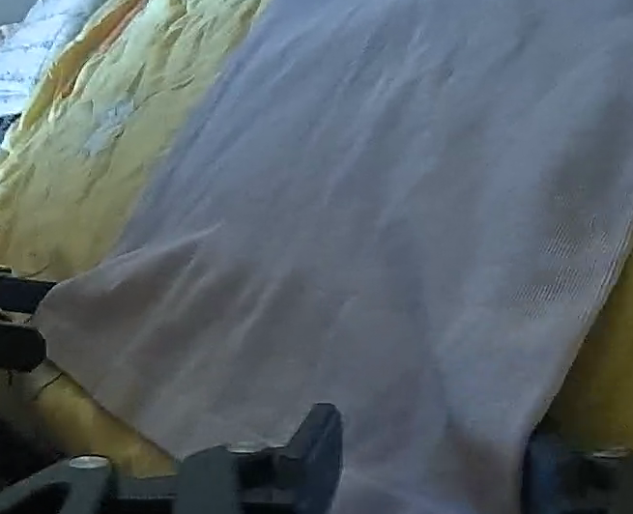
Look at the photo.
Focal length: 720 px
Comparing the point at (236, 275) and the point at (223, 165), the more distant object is the point at (223, 165).
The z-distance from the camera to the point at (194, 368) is 253 mm.
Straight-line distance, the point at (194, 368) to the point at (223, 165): 116 mm.
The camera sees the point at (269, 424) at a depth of 209 mm.
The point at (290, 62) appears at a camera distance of 354 mm.
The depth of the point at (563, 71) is 208 mm.
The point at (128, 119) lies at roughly 505 mm from the camera.
